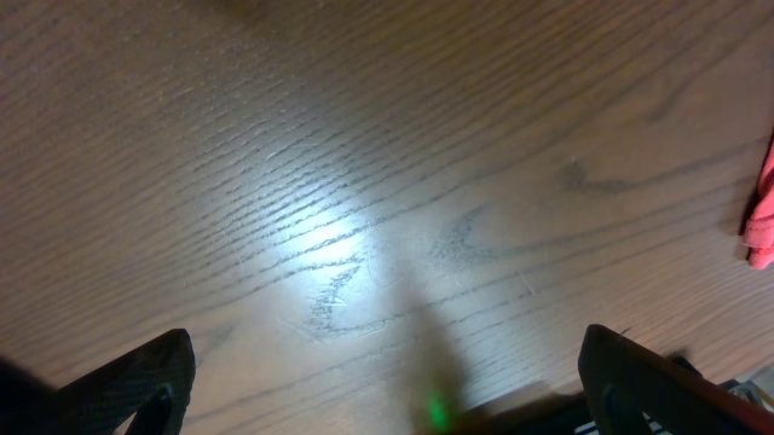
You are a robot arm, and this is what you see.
1. Lateral offset, tool tip to the fabric @ 758,228? A rough figure will do.
231 mm right.
2. What is the depth gap between the gripper fingertips and the fabric @ 758,228, along the approach direction only? A rough figure will do.
Around 145 mm.
